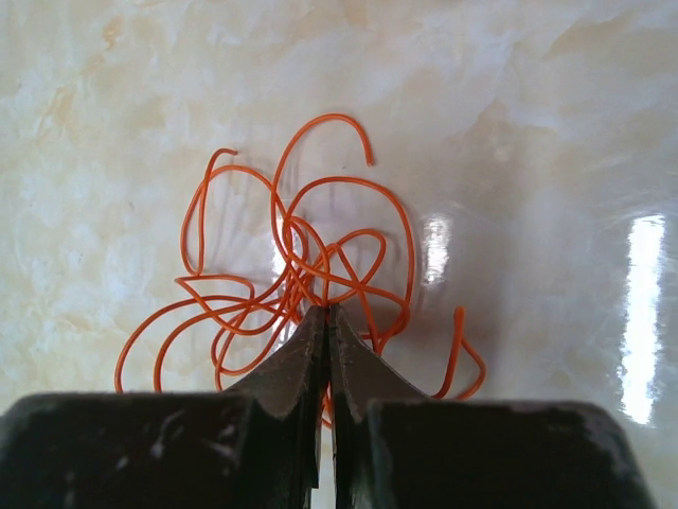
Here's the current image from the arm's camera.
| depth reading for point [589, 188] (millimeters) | 120 |
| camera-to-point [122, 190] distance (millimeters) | 197 |
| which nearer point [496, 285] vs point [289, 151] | point [496, 285] |
